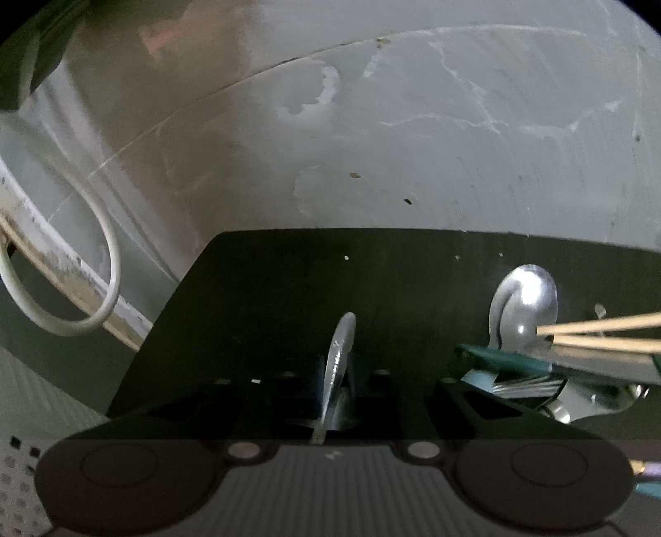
Operator: Depth order question: does the spot at (376, 310) come after the spot at (525, 105) going away from the camera? Write 1 for yes and 0 for no.
Robot: 1
Operator: What is the true 3D distance from the spot at (166, 119) to the spot at (525, 105)?
Robot: 11 inches or so.
Operator: The spot at (403, 327) is how far from the camera?
Robot: 7 inches or so.
Operator: Which is further off, the spot at (493, 383) or the spot at (166, 119)?
Robot: The spot at (166, 119) is the farther one.
Operator: What is the distance between the spot at (403, 327) and the spot at (455, 206), measured point to point?
Robot: Close to 3 inches.
Operator: the depth at the spot at (455, 206)?
Robot: Estimated at 7 inches.
Operator: Say how far the spot at (493, 383) is from the spot at (415, 483).
Robot: I get 4 inches.
